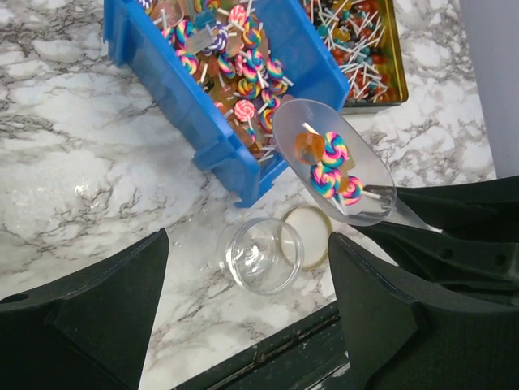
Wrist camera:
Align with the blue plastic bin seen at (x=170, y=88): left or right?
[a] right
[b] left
b
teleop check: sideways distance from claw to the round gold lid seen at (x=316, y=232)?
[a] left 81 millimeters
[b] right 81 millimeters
b
